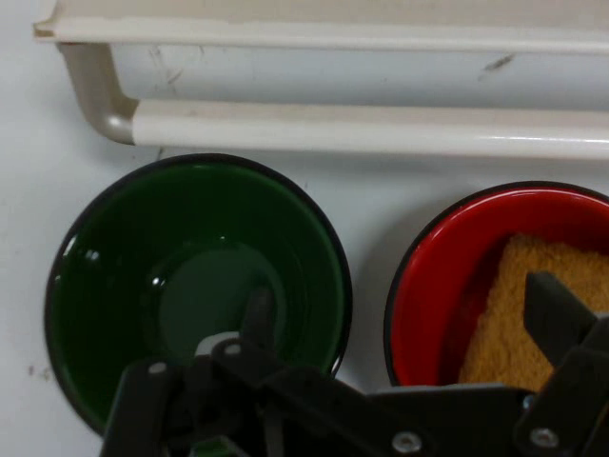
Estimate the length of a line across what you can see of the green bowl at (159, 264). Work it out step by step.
Actual size: about 15.5 cm
Edges: (45, 319), (338, 242)
Size in the image = sqrt((338 - 45)^2 + (319 - 242)^2) = 303 px
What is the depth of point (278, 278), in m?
0.344
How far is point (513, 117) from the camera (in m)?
0.245
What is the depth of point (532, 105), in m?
0.379
